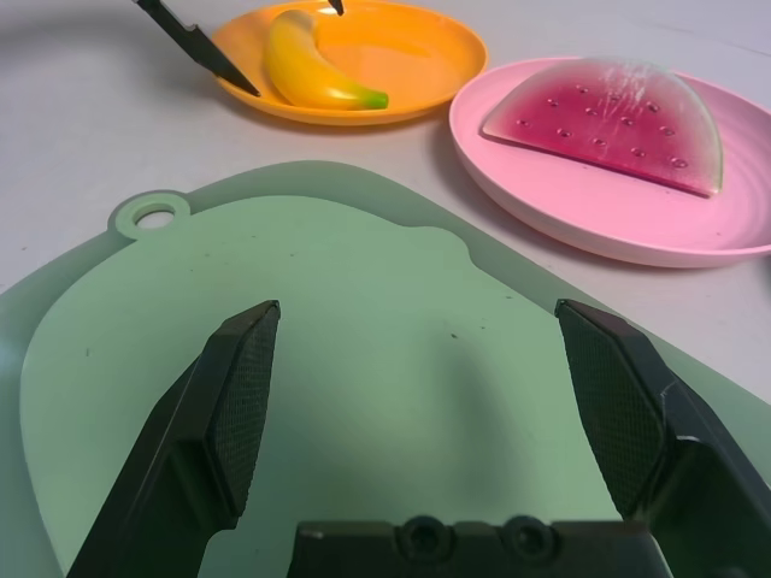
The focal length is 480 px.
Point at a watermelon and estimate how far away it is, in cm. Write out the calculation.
Position in the image: (628, 117)
Edge pixels: (517, 86), (720, 142)
Span in pixels = √((720 − 517)² + (142 − 86)²) = 211 px
True span ≈ 11.8 cm
Distance from the camera = focal length × true span / span in pixels = 480 × 11.8 / 211 = 26.8 cm
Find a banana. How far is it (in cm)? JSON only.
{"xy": [301, 72], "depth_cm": 30.5}
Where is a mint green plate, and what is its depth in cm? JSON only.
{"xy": [422, 394], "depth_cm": 17.3}
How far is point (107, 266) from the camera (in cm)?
21.2
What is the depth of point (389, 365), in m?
0.181
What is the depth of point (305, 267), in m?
0.214
